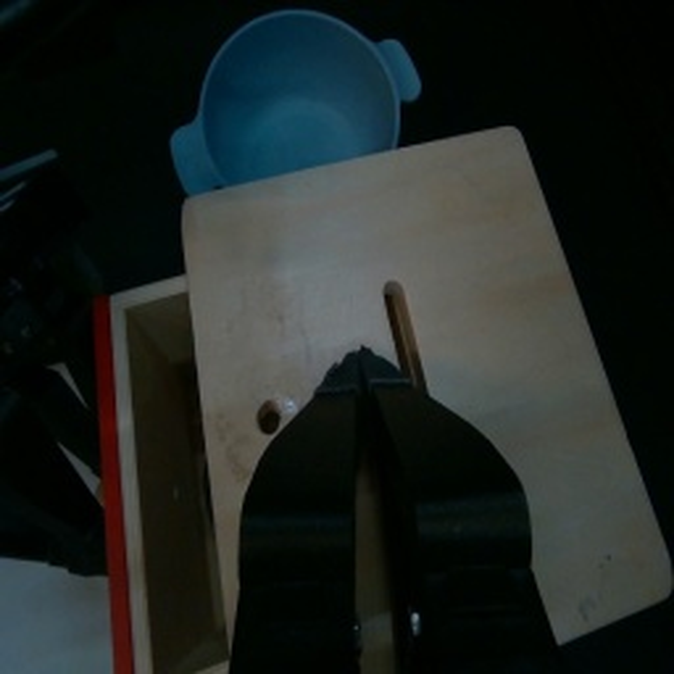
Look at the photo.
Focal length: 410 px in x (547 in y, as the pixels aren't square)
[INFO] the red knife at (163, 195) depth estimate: no red knife in view
